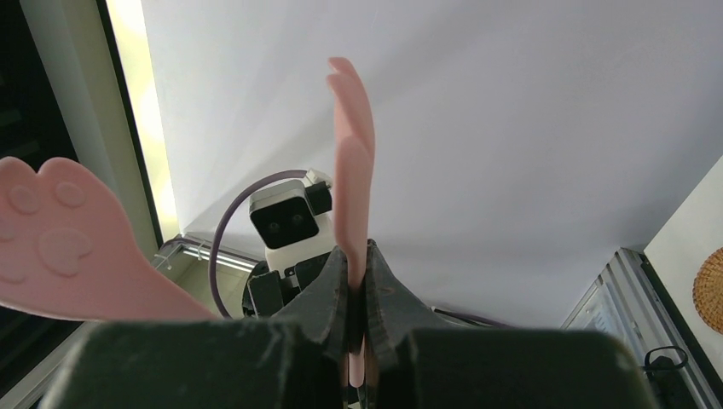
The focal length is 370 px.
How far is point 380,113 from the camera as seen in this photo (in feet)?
2.039

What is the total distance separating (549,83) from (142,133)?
2.205 meters

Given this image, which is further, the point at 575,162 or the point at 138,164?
the point at 138,164

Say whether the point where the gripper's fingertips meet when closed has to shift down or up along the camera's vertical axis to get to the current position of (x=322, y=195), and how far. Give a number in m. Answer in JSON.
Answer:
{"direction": "up", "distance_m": 0.027}

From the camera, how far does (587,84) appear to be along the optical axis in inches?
20.45

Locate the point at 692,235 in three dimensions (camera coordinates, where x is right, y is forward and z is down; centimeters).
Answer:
(45.1, 49.7, 3.8)

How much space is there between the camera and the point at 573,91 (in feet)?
1.740

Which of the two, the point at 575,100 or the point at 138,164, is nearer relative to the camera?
the point at 575,100

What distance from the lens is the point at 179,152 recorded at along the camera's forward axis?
79.1cm

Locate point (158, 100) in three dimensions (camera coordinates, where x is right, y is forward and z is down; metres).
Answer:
(-0.407, 0.730, -0.213)

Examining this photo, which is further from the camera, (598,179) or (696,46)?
(598,179)

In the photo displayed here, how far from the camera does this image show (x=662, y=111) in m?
0.514

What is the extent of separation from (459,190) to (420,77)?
8.53 inches

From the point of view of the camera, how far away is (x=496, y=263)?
74.7 centimetres

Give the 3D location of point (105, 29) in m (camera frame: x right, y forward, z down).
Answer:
(-1.199, 1.701, -0.834)

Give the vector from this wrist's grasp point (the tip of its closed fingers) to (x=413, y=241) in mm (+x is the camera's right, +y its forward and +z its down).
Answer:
(107, 615, 52)

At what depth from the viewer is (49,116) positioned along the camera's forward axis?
1748 millimetres

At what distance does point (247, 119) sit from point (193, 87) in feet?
0.387

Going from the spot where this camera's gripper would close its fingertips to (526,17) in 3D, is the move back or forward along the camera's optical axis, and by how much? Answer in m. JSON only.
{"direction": "forward", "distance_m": 0.342}

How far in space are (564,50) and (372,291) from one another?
1.798 ft

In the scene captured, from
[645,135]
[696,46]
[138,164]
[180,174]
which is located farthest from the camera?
[138,164]

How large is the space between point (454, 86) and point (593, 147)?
0.778 ft

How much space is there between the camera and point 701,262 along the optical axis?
1.542 ft

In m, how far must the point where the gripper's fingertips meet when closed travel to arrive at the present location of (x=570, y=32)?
0.509

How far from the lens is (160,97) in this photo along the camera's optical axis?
2.373ft

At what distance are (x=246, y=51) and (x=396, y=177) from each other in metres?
0.340

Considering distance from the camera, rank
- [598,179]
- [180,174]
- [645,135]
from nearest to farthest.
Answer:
[645,135] → [598,179] → [180,174]
